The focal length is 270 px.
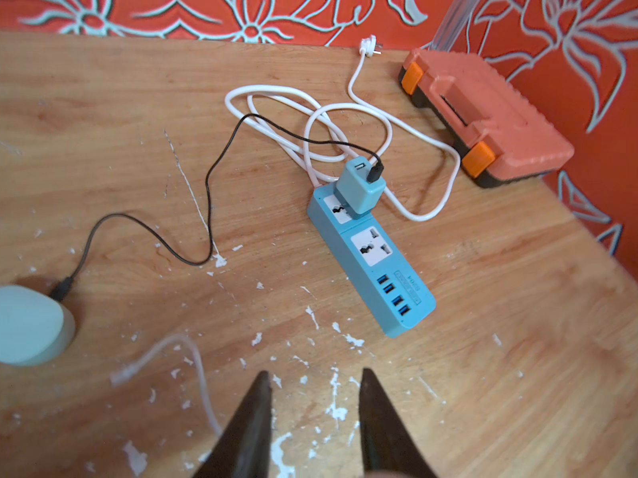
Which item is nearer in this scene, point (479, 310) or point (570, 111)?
point (479, 310)

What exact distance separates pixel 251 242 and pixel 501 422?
0.281 m

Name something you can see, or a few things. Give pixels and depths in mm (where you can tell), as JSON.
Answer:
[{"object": "loose white cable", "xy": [203, 385]}, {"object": "blue power strip", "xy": [371, 265], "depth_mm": 261}, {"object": "teal USB adapter", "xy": [359, 188], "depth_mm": 249}, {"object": "pale oval bluetooth headset case", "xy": [10, 325], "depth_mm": 170}, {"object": "thin black cable", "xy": [208, 186]}]

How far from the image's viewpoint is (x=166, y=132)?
12.21 inches

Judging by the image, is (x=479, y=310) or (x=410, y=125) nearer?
(x=479, y=310)

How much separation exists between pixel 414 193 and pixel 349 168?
0.158 metres

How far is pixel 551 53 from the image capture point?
494 millimetres

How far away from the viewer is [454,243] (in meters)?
0.346

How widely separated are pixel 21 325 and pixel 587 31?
2.603 feet

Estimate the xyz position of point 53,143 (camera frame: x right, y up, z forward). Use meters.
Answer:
(-0.272, 0.091, 0.264)

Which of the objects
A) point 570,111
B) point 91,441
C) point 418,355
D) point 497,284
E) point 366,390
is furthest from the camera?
point 570,111

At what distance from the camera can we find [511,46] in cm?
54.4

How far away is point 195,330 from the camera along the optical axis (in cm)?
22.1

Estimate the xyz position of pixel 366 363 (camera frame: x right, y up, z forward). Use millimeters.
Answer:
(43, -105, 246)

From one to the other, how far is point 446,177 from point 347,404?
12.98 inches

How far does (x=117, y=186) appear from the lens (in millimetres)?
261

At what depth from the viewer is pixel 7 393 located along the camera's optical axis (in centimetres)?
17.3

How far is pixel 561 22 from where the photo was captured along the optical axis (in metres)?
0.474
